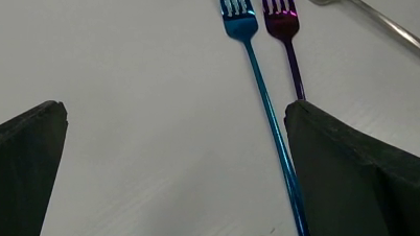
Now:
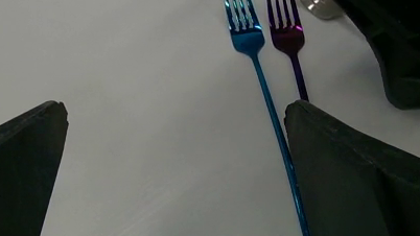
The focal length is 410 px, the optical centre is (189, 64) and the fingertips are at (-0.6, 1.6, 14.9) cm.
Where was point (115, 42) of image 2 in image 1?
[105, 28]
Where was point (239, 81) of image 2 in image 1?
[232, 68]
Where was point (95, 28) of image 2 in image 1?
[84, 14]
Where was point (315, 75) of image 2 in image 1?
[309, 63]
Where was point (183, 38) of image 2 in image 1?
[175, 23]
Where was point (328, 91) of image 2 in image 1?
[324, 80]
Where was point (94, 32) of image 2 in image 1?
[83, 18]
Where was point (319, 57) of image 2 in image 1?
[314, 44]
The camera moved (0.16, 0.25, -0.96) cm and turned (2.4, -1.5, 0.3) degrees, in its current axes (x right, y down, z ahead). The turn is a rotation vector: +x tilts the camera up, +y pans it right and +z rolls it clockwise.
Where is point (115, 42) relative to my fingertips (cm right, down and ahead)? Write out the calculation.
In image 1: (105, 28)
Lens distortion: small
Corrected for the turn = (105, 28) rotated by (-2.4, 1.5, -0.3) degrees = (116, 46)
Shift in y = 46 - 42 = 4 px, too small to triangulate
Depth ≈ 33.2 cm
Right of the camera = (x - centre x) · depth / focal length = (115 - 189) · 33.2 / 410 = -6.0 cm
Down from the camera = (y - centre y) · depth / focal length = (42 - 64) · 33.2 / 410 = -1.8 cm
Offset = (right, down, depth) - fingertips = (-6.0, -1.8, 33.2) - (-0.6, 1.6, 14.9) = (-5.4, -3.4, 18.3) cm
Would closing now pinch that exact spot? no
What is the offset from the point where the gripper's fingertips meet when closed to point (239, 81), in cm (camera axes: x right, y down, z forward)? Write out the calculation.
In image 1: (232, 68)
Lens distortion: small
Corrected for the turn = (232, 68) rotated by (-2.4, 1.5, -0.3) degrees = (243, 85)
Shift in x = 243 - 239 = 4 px, too small to triangulate
Depth ≈ 29.3 cm
Right of the camera = (x - centre x) · depth / focal length = (239 - 189) · 29.3 / 410 = 3.6 cm
Down from the camera = (y - centre y) · depth / focal length = (81 - 64) · 29.3 / 410 = 1.2 cm
Offset = (right, down, depth) - fingertips = (3.6, 1.2, 29.3) - (-0.6, 1.6, 14.9) = (4.2, -0.4, 14.4) cm
Would closing now pinch that exact spot? no
